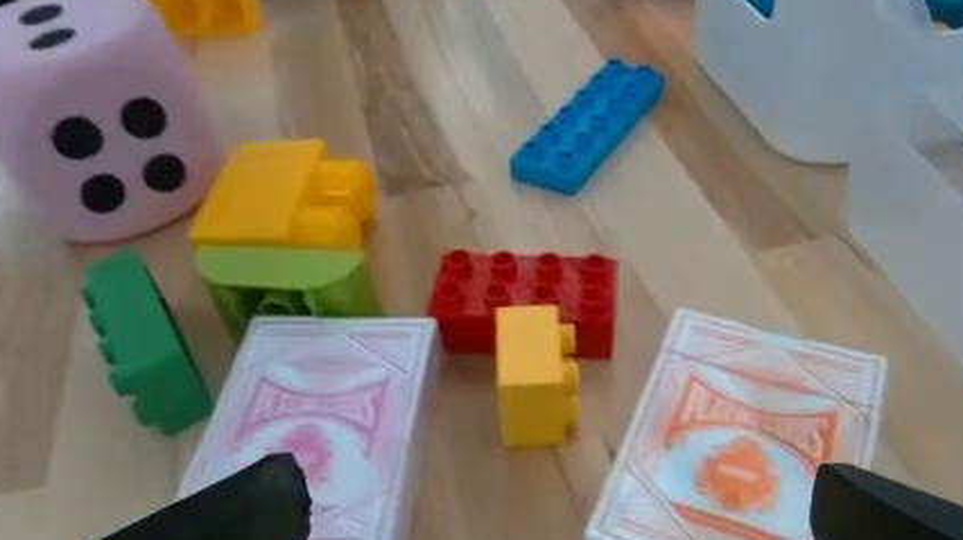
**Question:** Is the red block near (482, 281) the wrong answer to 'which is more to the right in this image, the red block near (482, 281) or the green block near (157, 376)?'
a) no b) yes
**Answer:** a

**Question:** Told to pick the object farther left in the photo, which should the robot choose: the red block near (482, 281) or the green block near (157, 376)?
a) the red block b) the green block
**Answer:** b

